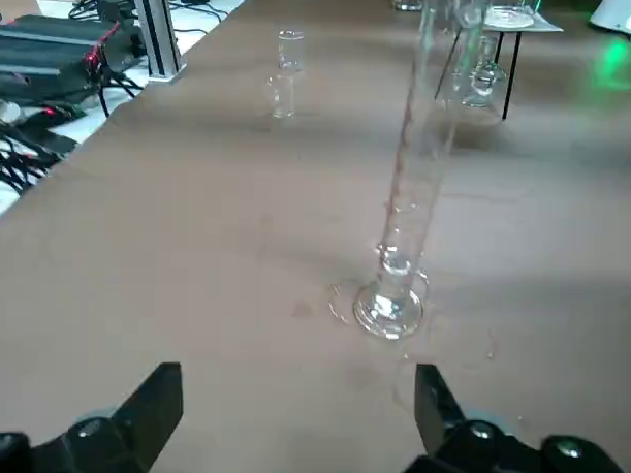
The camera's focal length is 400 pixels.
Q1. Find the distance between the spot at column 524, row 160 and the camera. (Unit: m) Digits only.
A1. 0.531

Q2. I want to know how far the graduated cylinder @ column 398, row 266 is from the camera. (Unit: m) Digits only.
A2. 0.296

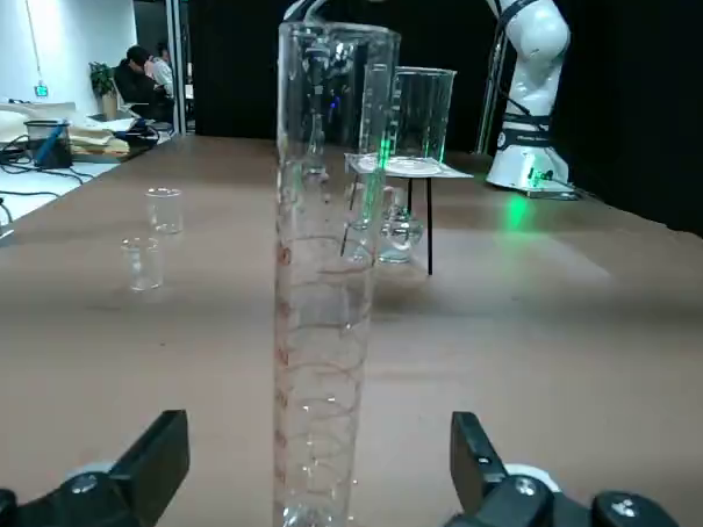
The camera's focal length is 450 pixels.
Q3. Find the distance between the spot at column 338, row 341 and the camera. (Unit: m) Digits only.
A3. 0.148

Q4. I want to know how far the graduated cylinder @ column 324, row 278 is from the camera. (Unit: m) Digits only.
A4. 0.140

